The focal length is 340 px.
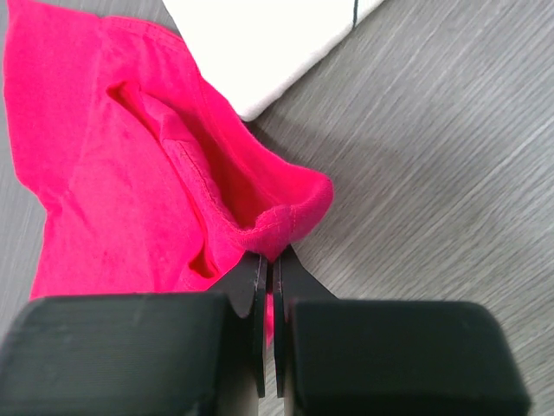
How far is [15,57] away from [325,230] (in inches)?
14.61

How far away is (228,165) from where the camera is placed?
0.747ft

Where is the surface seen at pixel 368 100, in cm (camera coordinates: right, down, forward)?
(5.1, -6.0, 19.0)

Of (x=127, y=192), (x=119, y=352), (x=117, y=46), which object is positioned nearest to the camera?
(x=119, y=352)

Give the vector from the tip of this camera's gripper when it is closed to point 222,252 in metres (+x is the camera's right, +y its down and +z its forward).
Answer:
(-0.037, 0.014, 0.091)

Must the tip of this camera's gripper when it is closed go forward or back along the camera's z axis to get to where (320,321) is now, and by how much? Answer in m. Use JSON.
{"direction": "back", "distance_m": 0.116}

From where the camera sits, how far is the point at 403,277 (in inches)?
7.63

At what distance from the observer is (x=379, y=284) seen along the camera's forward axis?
0.202m

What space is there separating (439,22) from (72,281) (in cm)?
42.7

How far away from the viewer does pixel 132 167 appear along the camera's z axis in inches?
11.74

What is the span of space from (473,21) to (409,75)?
3.5 centimetres

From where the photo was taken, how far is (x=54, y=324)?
0.033 metres

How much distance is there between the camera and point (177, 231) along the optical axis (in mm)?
282

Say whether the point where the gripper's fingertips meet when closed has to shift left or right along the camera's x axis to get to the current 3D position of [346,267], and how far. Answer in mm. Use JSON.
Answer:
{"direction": "right", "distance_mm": 45}

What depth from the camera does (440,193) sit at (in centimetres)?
17.8

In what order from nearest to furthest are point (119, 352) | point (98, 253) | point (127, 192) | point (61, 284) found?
1. point (119, 352)
2. point (127, 192)
3. point (98, 253)
4. point (61, 284)

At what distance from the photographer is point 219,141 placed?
23.2cm

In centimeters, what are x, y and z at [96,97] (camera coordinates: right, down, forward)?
(-16.4, -9.9, 30.3)

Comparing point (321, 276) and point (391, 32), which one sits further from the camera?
point (321, 276)

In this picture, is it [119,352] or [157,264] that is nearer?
[119,352]

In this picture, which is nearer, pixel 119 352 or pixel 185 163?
pixel 119 352

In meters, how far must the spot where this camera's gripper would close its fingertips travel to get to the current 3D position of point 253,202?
0.072

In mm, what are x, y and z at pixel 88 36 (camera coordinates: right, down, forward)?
(-172, -155, 304)

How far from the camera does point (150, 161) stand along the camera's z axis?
0.286 m

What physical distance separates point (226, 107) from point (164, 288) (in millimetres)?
172

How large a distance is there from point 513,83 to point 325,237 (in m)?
0.125

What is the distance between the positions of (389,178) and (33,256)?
46.5 centimetres
